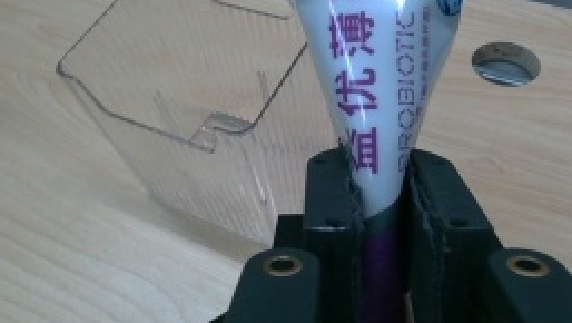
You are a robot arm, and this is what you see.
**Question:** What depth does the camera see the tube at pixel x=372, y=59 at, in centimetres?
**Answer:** 7.7 centimetres

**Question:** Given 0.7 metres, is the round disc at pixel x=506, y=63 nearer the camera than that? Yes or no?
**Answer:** Yes

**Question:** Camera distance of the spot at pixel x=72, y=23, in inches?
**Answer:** 17.6 inches

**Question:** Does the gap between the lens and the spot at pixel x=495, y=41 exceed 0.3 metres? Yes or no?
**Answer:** Yes

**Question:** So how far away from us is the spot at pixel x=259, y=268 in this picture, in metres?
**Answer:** 0.070 metres

